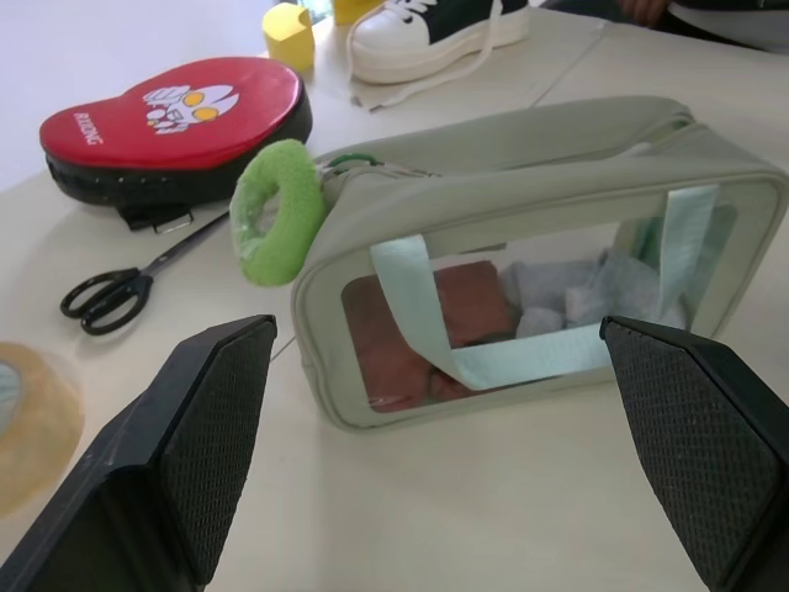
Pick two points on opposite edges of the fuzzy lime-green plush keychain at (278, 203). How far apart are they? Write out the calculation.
True span: about 6.7 cm
Endpoints: (245, 275), (305, 148)
Span in pixels = sqrt((305 - 245)^2 + (275 - 148)^2) = 140 px
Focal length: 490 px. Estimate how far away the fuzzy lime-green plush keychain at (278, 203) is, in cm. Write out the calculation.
Distance from the camera = focal length * true span / span in pixels = 490 * 6.7 / 140 = 23.4 cm
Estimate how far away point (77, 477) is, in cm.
5.7
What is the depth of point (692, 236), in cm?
23.2
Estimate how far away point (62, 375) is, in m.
0.344
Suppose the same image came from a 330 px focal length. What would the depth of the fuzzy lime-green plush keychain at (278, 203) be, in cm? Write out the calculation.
Distance from the camera = focal length * true span / span in pixels = 330 * 6.7 / 140 = 15.8 cm
